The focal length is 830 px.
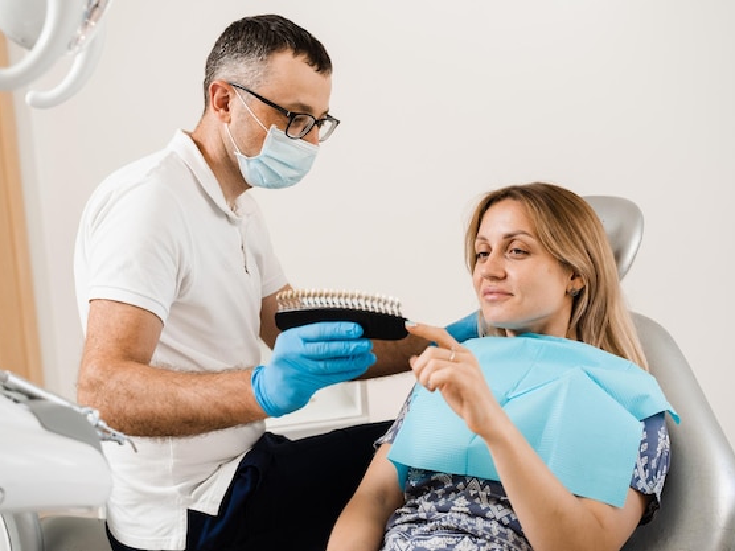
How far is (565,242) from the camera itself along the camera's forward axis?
1.45 meters

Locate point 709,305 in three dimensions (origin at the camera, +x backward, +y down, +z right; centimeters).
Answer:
(-264, 10, 109)

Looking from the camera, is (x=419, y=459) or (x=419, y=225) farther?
(x=419, y=225)

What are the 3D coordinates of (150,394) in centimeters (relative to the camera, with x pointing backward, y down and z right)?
(-129, 18, -34)

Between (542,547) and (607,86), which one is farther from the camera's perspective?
(607,86)

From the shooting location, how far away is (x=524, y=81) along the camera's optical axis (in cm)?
271

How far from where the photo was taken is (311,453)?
158cm

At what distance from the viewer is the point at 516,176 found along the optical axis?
2764mm

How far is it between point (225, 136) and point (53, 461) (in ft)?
3.71

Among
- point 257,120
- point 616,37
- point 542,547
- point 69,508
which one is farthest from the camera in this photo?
point 616,37

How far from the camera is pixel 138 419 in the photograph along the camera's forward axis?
1308 millimetres

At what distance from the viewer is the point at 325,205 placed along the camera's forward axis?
293 centimetres

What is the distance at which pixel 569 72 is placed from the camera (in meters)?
2.68

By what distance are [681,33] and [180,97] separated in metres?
1.71

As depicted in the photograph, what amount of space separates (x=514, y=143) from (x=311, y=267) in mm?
829

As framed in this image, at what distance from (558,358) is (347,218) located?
1595mm

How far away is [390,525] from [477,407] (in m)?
0.39

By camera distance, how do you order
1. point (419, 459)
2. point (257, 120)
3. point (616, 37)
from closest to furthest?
point (419, 459), point (257, 120), point (616, 37)

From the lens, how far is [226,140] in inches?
65.3

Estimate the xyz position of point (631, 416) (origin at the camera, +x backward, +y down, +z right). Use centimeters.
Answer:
(-127, 22, 41)

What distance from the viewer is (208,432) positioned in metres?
1.40

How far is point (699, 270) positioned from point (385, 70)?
1.22 meters
